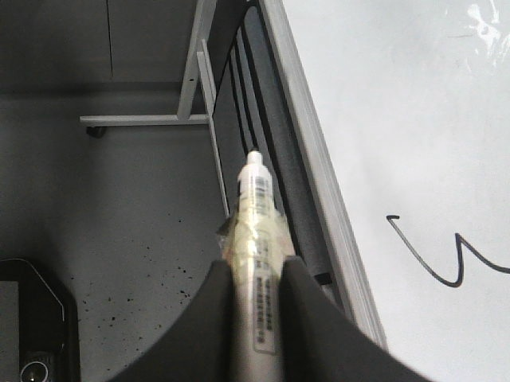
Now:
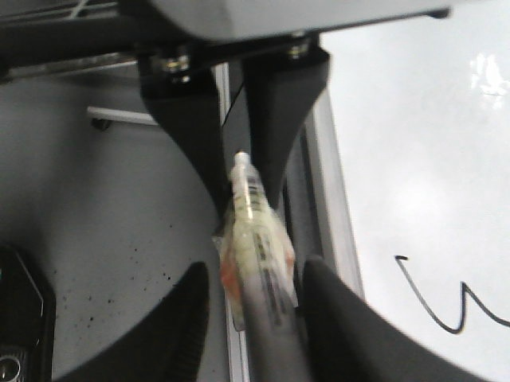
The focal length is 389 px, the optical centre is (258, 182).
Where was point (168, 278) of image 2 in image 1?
[183, 272]
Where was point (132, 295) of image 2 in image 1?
[151, 292]
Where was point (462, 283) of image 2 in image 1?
[456, 235]
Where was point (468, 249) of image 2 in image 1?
[459, 199]
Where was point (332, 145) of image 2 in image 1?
[313, 112]
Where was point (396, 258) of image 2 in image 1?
[388, 218]
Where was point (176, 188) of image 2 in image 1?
[180, 182]
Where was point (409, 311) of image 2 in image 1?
[407, 270]
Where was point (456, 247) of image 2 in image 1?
[446, 199]
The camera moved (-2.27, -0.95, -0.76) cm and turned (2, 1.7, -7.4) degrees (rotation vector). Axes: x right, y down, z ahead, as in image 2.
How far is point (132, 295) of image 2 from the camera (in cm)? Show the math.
Match in image 1: (151, 292)
Lens distortion: small
Without the rotation = (151, 292) rotated by (-2, -1.7, 7.4) degrees = (123, 292)
Parallax in x = 123 - 132 = -9 px, too small to triangulate
Depth by eye ≈ 101.5 cm
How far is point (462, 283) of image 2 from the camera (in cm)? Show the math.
Match in image 1: (456, 235)
Lens distortion: small
Without the rotation = (456, 235) rotated by (-2, -1.7, 7.4) degrees = (434, 272)
Parallax in x = 434 - 462 = -28 px
Pixels from centre = 434 - 258 = 176 px
Depth = (focal length · move right - pixels from centre · move ahead) / parallax = (389 · (-2.27) - 176 · (-0.76)) / (-28) = (-883.03 - (-133.76)) / (-28) = -749.27 / (-28) = 26.8 cm
